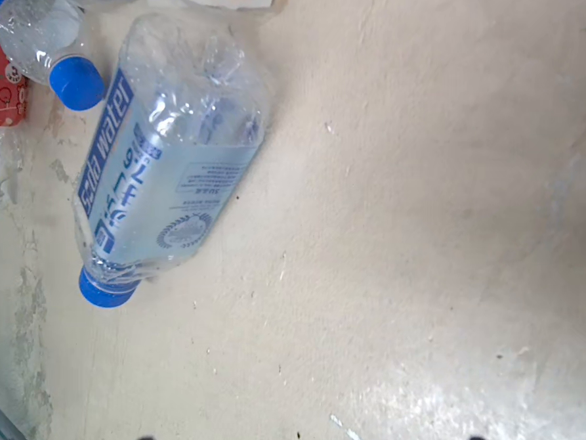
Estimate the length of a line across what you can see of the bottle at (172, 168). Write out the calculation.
Physical size ≈ 6.5 cm
Endpoints: (92, 142), (233, 189)
Size in pixels = √((233 - 92)² + (189 - 142)²) = 149 px
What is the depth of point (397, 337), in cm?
16.5
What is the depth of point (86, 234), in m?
0.217
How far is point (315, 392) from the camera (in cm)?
19.3
